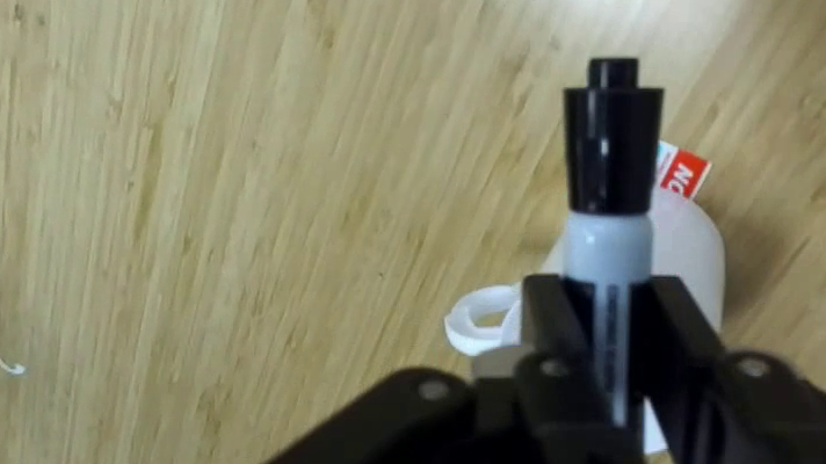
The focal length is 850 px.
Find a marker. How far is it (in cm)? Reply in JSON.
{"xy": [613, 108], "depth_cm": 15.0}
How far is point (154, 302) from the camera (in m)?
0.467
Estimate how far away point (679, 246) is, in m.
0.291
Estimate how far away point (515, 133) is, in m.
0.344
